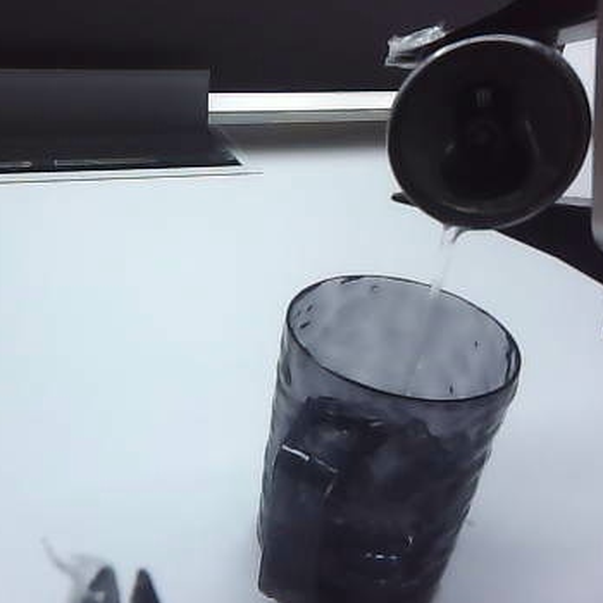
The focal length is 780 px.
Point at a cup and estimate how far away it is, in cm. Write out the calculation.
Position in the image: (388, 450)
Opposite edges: (269, 437), (483, 467)
Span in the image = sqrt((483 - 269)**2 + (467 - 437)**2) = 216 px
Real span ~ 7.0 cm
Depth = focal length * real span / span in the image = 780 * 7.0 / 216 = 25.3 cm
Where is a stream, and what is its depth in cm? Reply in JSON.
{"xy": [443, 266], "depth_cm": 51.6}
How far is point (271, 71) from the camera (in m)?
0.736
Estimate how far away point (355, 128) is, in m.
0.763
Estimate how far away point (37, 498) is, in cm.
31.0
